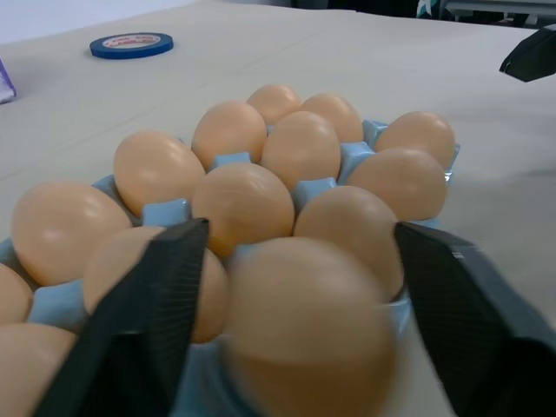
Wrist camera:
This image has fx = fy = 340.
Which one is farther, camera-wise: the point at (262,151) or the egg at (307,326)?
point at (262,151)
